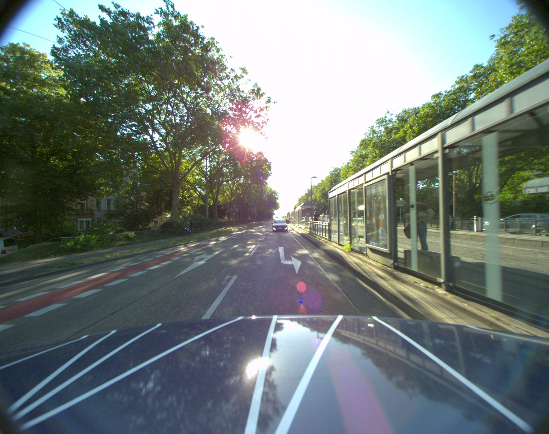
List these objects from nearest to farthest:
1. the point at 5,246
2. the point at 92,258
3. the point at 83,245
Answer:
the point at 92,258
the point at 83,245
the point at 5,246

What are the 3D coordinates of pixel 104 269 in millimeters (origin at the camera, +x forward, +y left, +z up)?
(7368, 6538, -1921)

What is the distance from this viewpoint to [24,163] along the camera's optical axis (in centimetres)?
1387

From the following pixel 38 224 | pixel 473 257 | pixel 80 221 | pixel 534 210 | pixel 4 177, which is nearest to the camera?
pixel 473 257

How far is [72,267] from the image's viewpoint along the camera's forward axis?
280 inches

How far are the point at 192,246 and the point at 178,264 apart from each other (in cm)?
557

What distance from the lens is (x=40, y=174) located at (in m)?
14.4

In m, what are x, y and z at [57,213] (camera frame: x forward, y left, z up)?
(16.57, 18.75, 0.47)

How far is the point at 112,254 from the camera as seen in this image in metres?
9.92

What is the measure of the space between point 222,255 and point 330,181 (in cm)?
6519

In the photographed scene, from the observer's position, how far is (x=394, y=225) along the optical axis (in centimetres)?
443

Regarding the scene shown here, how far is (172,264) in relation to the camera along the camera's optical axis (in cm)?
764

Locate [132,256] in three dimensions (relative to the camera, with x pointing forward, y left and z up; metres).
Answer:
(9.34, 6.92, -1.80)

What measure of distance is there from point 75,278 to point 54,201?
55.2 ft

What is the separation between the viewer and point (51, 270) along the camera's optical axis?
6.78 metres

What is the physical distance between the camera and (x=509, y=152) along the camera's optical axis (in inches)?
136

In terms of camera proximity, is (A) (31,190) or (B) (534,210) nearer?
(A) (31,190)

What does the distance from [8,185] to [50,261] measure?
33.9 ft

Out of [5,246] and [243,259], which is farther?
[5,246]

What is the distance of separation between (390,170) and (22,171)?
23.1m

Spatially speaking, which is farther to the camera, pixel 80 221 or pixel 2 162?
pixel 80 221

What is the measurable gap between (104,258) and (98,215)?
39.1 meters

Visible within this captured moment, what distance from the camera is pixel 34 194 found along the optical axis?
15979 millimetres
